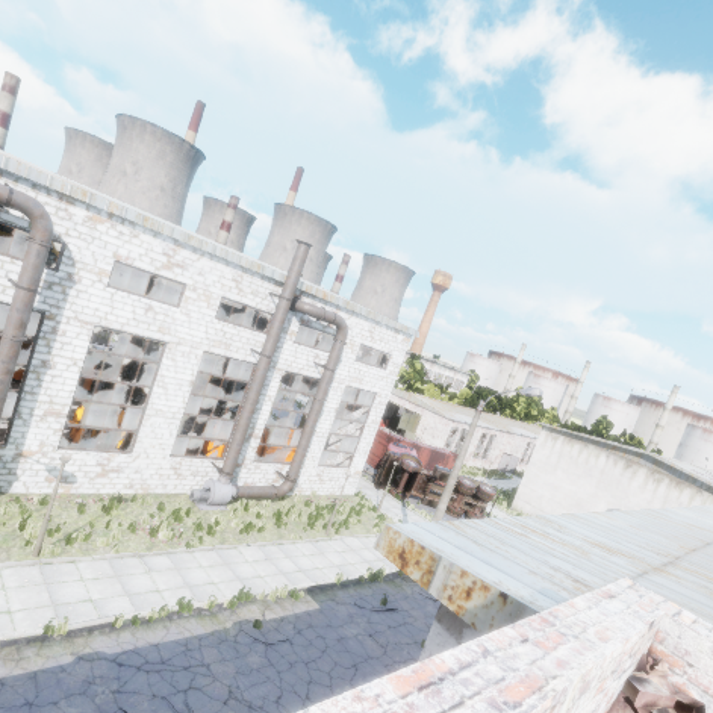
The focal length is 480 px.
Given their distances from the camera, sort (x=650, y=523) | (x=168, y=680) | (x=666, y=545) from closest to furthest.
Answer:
(x=666, y=545) → (x=650, y=523) → (x=168, y=680)

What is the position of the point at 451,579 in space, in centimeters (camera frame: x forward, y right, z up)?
(403, 82, -192)

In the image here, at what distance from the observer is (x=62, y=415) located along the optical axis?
18.5 metres

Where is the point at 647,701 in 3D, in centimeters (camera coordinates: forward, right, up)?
(246, 156, -185)

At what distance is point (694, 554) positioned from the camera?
7.45m

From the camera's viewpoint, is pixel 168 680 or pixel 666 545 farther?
pixel 168 680

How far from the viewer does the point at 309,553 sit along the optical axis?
21.2 metres

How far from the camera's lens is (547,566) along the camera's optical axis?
4.68 meters

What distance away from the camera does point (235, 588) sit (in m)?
16.8

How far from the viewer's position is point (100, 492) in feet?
66.4

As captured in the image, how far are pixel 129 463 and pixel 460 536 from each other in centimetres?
1936

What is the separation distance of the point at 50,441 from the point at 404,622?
50.2 ft

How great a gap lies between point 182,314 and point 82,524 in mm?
8890

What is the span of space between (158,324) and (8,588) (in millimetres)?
10371

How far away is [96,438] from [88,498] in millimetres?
4419

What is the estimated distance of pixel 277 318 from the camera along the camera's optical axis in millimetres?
22325

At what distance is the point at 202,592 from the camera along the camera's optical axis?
16.0 metres

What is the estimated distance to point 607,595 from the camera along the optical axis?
2686mm

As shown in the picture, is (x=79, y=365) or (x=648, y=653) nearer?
(x=648, y=653)

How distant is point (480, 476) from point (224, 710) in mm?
43546

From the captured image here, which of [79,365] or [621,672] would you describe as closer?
[621,672]

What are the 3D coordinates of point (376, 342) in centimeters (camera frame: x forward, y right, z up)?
(2862, 117, 70)

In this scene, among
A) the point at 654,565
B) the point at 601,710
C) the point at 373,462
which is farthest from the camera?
the point at 373,462
